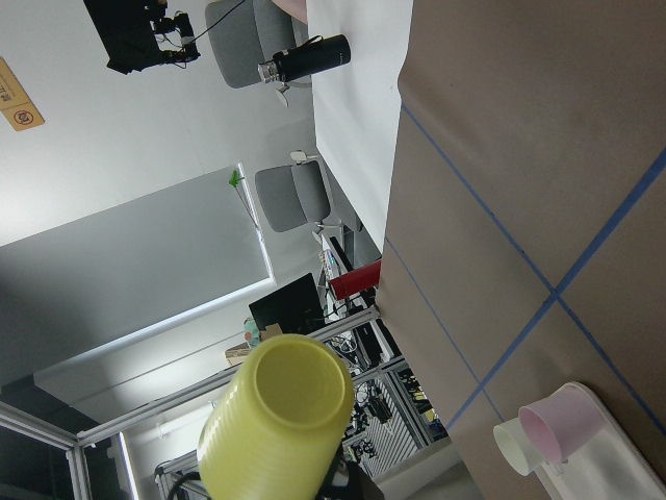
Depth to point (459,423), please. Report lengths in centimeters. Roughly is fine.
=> Approximately 117 cm.
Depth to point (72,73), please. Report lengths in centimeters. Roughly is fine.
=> Approximately 247 cm.
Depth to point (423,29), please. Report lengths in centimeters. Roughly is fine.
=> Approximately 66 cm.
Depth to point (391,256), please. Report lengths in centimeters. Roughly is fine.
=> Approximately 116 cm.
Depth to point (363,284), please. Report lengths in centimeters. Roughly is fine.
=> Approximately 138 cm.
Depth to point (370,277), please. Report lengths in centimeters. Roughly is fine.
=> Approximately 137 cm.
